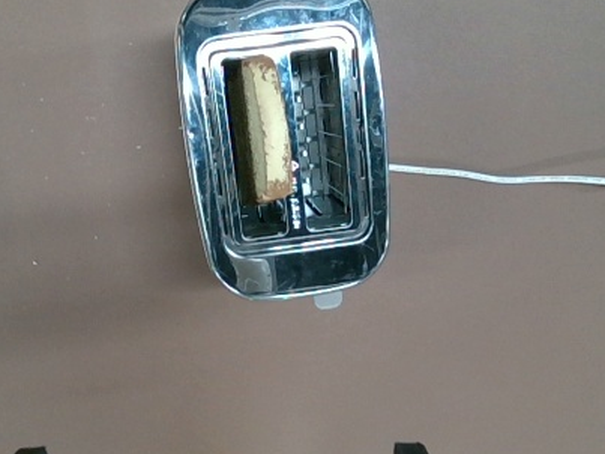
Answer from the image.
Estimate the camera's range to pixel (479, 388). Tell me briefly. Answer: About 72.1 cm.
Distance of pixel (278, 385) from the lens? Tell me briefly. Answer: It's 68.7 cm away.
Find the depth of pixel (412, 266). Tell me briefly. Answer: 67.7 cm, roughly.
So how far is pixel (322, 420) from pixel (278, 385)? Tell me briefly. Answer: Around 7.2 cm, point to point.
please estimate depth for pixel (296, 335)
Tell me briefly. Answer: Its depth is about 67.7 cm.
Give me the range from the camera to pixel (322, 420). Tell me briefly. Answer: Somewhere near 70.3 cm.
